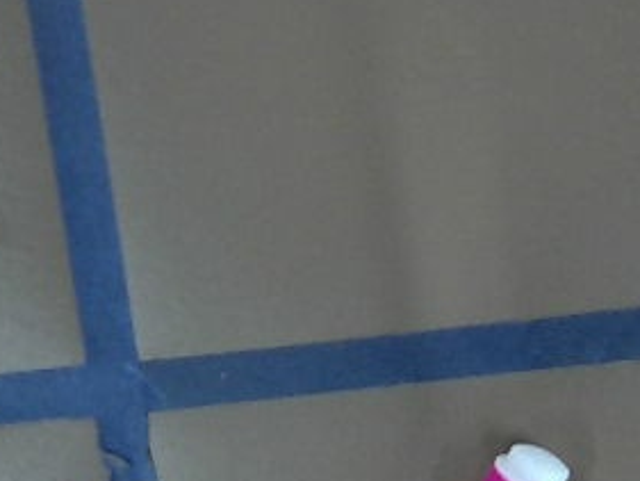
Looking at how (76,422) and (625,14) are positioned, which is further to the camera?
(76,422)

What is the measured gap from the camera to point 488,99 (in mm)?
192

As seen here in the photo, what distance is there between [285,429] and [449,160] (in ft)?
0.20

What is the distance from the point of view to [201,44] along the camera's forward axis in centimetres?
19.8

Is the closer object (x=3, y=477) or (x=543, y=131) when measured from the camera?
(x=543, y=131)

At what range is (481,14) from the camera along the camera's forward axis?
0.19 meters

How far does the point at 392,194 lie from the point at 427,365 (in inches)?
1.30

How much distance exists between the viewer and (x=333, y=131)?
0.20 meters

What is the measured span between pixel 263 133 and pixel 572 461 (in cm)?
8.5

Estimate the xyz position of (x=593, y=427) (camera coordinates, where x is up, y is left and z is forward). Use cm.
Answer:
(-3.6, -5.2, 19.7)

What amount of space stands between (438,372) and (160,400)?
5.3cm

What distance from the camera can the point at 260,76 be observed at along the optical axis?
19.7 cm

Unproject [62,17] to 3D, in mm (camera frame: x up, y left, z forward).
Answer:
(40, 46, 200)

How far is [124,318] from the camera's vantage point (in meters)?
0.20

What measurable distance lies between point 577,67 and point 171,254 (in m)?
0.08

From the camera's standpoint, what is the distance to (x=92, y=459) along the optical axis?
0.21 meters

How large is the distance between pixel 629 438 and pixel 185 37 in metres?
0.11

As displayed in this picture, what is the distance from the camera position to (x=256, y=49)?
0.644ft

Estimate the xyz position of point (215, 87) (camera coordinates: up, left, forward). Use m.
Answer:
(0.028, 0.019, 0.198)

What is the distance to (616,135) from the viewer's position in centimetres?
19.0
